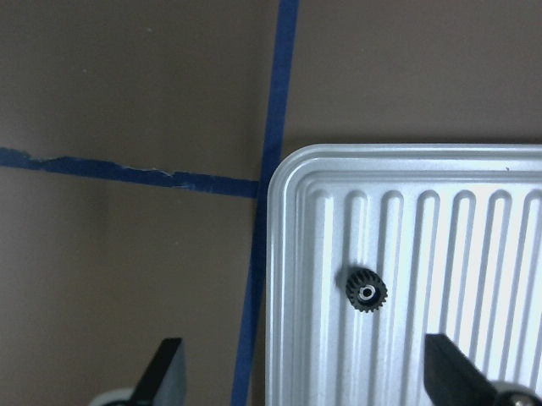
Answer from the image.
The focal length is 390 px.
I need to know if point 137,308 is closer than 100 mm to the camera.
nope

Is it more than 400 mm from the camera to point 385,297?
nope

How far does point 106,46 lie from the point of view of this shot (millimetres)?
203 mm

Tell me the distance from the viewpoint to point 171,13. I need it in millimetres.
201 mm

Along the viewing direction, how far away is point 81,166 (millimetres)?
215 mm

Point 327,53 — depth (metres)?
0.205 m

